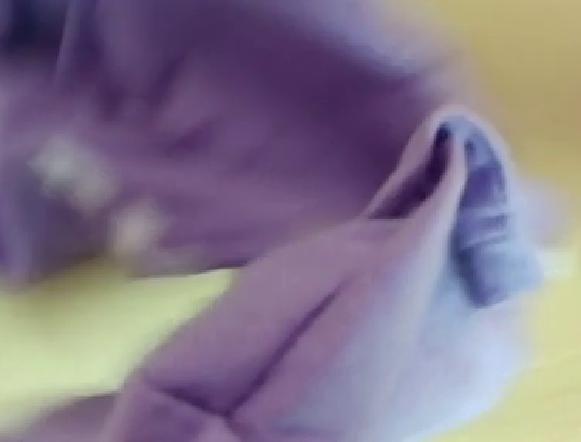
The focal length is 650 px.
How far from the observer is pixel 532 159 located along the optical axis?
336 mm

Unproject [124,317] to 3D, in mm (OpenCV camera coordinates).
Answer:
(-67, 40, 261)

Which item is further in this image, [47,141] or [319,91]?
[319,91]

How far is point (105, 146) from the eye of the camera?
24.6 centimetres

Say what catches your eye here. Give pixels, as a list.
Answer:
- purple shirt [258,401]

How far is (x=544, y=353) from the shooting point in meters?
0.342

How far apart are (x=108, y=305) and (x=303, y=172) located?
9.7cm

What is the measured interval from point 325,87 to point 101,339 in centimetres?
14.0

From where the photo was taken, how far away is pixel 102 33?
0.244 metres

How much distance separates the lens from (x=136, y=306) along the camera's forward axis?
10.33 inches

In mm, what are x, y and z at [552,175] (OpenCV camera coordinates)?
(148, -22, 342)

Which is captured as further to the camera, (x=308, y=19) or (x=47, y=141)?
(x=308, y=19)

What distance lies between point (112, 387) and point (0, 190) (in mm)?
93

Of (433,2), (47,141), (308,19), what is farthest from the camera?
(433,2)

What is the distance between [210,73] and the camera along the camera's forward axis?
0.844 ft

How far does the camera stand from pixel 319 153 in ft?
0.889

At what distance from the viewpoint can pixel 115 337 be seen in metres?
0.259
